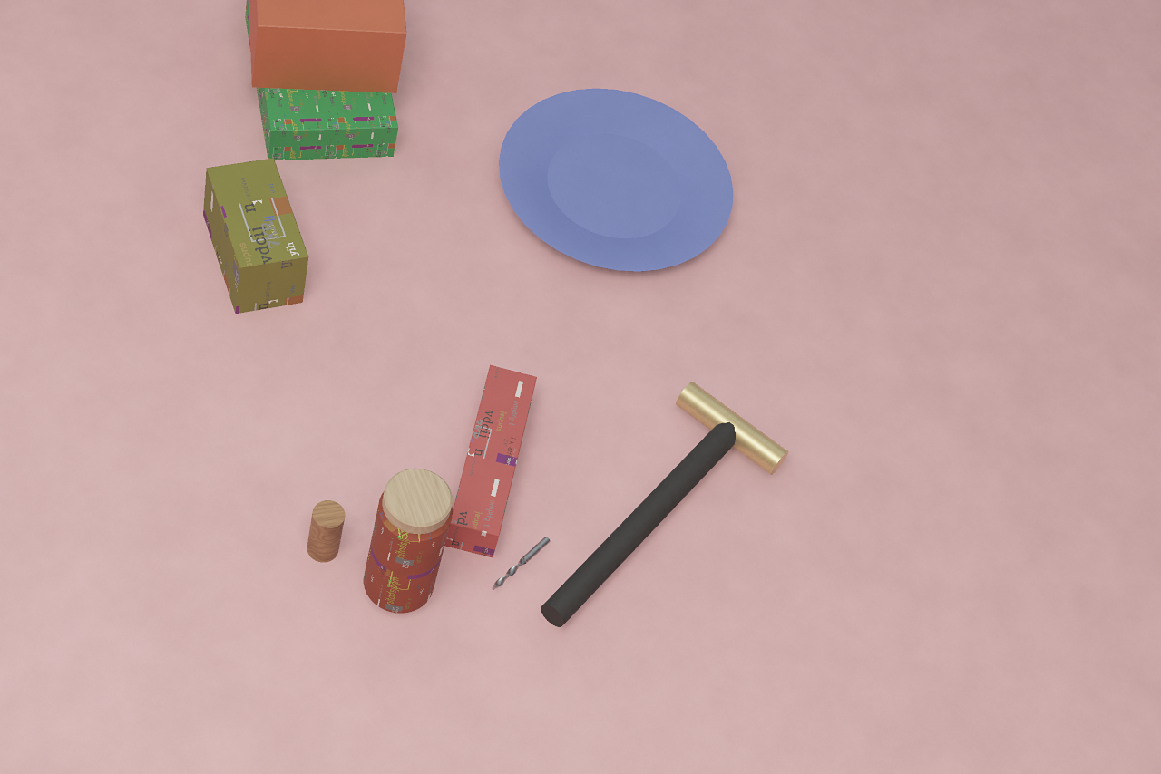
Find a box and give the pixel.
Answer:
[491,461]

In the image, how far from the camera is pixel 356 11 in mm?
2060

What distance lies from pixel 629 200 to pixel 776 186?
161 mm

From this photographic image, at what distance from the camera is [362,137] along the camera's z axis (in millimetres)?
2100

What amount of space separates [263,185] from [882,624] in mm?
685

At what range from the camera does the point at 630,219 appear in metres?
2.138

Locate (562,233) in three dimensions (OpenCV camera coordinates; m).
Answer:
(-0.017, -0.148, 2.102)

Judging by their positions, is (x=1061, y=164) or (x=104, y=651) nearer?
(x=104, y=651)

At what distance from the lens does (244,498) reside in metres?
1.879

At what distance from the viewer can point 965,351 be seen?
6.971 ft

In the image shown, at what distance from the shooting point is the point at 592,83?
2.241 m

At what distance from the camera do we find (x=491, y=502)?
1877 millimetres

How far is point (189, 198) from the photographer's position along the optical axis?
205.7 centimetres

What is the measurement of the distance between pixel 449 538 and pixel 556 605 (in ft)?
0.368

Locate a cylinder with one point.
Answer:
[326,531]

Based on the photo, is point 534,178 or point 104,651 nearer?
point 104,651

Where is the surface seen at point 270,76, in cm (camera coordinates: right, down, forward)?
(-29.6, -29.6, 208.3)

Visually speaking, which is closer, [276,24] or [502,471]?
[502,471]

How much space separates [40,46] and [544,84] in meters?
0.501
